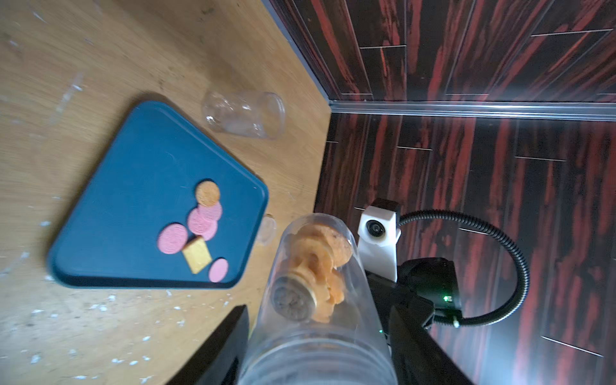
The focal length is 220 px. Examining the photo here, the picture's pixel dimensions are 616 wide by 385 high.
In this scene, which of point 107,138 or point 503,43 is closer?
point 107,138

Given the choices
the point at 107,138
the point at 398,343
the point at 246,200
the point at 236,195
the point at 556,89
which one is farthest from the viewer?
the point at 556,89

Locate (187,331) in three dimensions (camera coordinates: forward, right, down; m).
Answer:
(0.384, -0.228, 0.228)

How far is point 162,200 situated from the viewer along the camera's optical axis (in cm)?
30.7

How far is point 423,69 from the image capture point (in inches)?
22.25

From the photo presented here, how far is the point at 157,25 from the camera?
0.273m

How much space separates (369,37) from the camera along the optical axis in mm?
492

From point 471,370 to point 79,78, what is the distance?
0.999m

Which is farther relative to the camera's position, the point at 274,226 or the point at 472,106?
the point at 472,106

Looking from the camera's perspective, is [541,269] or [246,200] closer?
[246,200]

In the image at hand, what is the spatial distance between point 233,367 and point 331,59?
0.662 metres

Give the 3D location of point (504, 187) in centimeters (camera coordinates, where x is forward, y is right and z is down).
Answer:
(65.2, 57.1, -2.2)

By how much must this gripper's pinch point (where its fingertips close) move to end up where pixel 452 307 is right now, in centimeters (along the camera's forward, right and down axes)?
(15.1, 15.6, 6.9)

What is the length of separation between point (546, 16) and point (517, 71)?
0.521 ft

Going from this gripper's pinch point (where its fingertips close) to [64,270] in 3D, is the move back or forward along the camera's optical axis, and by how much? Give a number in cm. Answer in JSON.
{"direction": "forward", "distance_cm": 13.1}

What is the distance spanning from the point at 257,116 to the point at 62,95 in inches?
7.54

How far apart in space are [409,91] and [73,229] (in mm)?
792

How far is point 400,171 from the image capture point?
752 mm

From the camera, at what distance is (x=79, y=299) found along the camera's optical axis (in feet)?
0.800

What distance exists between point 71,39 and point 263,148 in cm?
31.7

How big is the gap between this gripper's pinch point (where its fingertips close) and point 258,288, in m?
0.532

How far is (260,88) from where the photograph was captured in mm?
463

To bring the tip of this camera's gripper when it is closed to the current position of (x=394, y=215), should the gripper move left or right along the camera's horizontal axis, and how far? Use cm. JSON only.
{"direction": "right", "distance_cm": 7.6}

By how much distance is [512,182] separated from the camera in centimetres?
64.7

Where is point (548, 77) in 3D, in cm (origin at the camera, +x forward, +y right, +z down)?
(51.3, 55.5, -26.3)

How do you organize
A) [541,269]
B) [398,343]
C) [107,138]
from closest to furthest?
[398,343], [107,138], [541,269]

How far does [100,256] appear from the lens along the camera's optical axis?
0.253 metres
